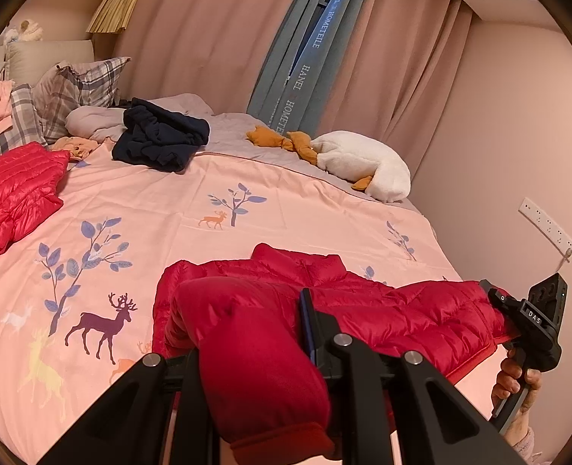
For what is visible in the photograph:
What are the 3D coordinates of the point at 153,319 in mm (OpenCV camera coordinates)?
(-165, 107, 242)

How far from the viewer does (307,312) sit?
0.314ft

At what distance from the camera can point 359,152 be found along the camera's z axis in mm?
898

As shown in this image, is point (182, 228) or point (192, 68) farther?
point (192, 68)

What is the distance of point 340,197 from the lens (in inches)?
32.32

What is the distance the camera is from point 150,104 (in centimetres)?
56.9

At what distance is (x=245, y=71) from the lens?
112.8 cm

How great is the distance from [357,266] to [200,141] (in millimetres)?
603

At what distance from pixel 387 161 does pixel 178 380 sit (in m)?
1.007

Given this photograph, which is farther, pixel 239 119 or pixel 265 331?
pixel 239 119

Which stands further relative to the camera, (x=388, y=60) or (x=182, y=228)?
(x=388, y=60)

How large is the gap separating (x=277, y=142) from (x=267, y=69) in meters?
0.544

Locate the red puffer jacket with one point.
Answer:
(361, 306)

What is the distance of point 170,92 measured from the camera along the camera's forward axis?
1.128 metres

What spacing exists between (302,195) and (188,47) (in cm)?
119.6

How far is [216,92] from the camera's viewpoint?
1.205 metres

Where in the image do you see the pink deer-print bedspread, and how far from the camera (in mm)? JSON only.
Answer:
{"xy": [164, 203], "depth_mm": 496}

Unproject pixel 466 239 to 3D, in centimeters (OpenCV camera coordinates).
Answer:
(105.5, 3.4, 106.7)

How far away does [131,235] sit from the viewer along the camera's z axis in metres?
0.378
